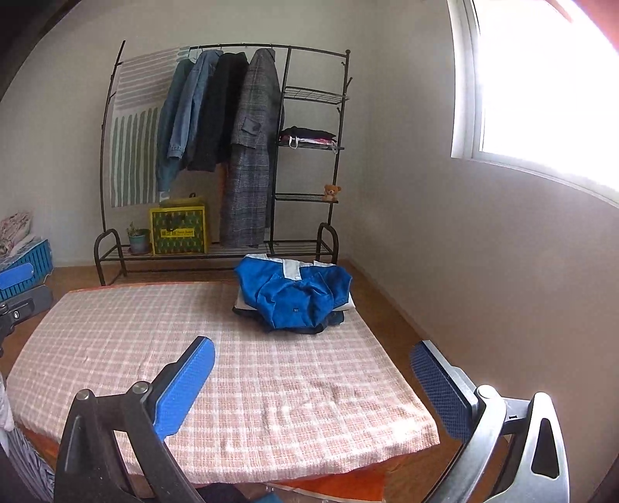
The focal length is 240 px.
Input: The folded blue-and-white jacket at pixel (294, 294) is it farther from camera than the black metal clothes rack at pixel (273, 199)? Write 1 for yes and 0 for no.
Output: 0
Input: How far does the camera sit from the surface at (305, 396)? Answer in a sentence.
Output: The distance between the lens and the surface at (305, 396) is 430 mm.
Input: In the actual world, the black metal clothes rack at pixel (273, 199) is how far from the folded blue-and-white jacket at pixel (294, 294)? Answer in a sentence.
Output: The black metal clothes rack at pixel (273, 199) and the folded blue-and-white jacket at pixel (294, 294) sit about 803 mm from each other.
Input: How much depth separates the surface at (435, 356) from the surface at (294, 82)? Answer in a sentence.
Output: How much farther the surface at (294, 82) is than the surface at (435, 356) from the camera: 1156 mm.
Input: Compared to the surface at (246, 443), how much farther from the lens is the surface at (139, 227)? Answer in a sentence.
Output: The offset in depth of the surface at (139, 227) relative to the surface at (246, 443) is 927 mm.
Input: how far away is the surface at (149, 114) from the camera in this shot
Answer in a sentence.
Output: The camera sees the surface at (149, 114) at a depth of 846 mm.
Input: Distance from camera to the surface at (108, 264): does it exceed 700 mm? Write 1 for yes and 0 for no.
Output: 1
